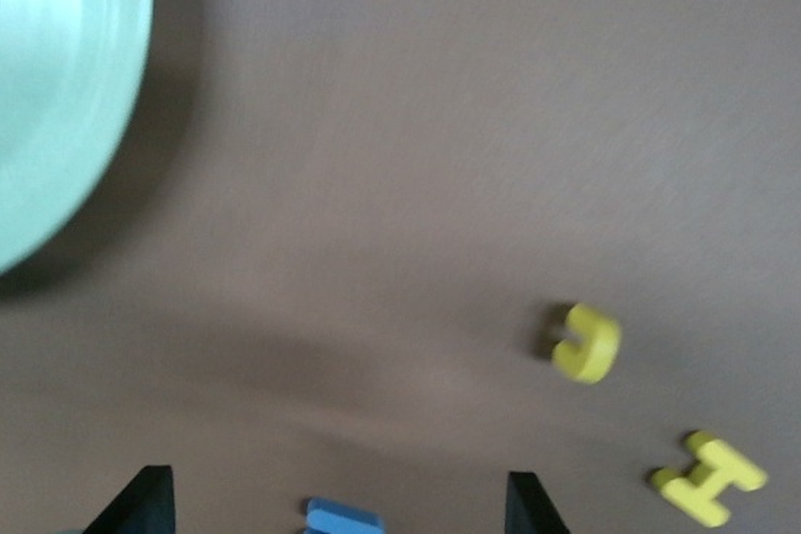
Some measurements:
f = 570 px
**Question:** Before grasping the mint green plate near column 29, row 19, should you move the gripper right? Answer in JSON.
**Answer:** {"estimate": false}

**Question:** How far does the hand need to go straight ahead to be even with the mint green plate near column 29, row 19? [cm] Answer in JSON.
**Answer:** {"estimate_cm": 1.8}

